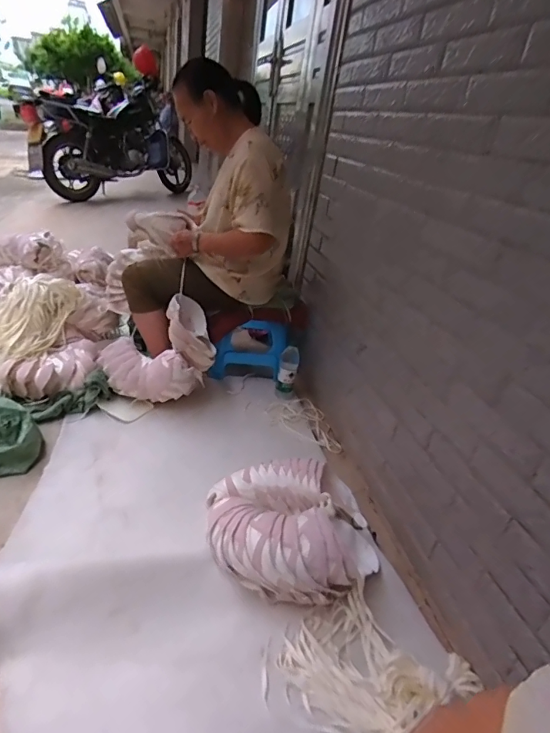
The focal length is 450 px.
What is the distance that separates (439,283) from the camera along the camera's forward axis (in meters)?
0.94

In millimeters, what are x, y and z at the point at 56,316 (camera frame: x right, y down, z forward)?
(-721, -166, 1481)

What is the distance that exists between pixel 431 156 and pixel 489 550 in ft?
2.77

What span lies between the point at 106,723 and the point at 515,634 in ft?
2.27

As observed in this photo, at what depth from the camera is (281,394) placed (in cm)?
167.1

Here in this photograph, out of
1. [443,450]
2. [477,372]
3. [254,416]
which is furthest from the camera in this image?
[254,416]

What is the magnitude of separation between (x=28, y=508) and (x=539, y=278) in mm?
1139

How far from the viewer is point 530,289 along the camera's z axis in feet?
2.33

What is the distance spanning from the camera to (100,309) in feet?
5.16

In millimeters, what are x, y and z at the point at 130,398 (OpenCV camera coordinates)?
(-473, 105, 1471)

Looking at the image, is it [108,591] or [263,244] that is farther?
[263,244]

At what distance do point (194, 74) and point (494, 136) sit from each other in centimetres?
93.1

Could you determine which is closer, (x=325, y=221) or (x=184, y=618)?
(x=184, y=618)

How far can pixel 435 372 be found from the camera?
959 millimetres

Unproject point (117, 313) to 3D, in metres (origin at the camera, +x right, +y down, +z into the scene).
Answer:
(-0.565, -0.189, 1.613)

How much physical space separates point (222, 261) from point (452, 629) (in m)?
1.15

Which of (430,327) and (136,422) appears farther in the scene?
(136,422)

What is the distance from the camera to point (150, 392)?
1.41 m

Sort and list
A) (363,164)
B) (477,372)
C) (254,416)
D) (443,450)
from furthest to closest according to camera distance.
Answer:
1. (254,416)
2. (363,164)
3. (443,450)
4. (477,372)

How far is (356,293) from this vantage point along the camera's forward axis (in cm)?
145.9

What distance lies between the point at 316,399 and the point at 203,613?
2.820 ft

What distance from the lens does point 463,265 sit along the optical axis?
2.866 feet

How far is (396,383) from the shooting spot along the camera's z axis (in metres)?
1.12
